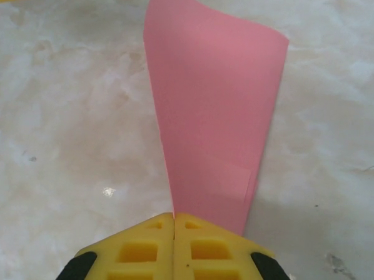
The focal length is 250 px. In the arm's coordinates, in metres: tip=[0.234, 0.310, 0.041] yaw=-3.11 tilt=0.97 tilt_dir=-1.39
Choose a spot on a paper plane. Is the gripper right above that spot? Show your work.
Paper plane: at (214, 105)
Where the gripper would land: (189, 235)
Gap right in the picture ≈ 0.018 m
Gap up in the picture ≈ 0.073 m
Picture right, in the arm's axes = (cos(yaw), sin(yaw)) = (cos(-3.11), sin(-3.11)) = (-1.000, -0.032)
Picture up, in the arm's axes = (-sin(yaw), cos(yaw)) = (0.032, -1.000)
Move = gap right × picture right + gap up × picture up = 0.018 × (-1.000, -0.032) + 0.073 × (0.032, -1.000) = (-0.016, -0.074) m
New position = tip + move = (0.234, 0.310) + (-0.016, -0.074) = (0.218, 0.236) m
Length of the move = √((-0.016)² + (-0.074)²) = 0.076 m
Lined up (within 0.02 m)? 0.076 ≥ 0.02, so no
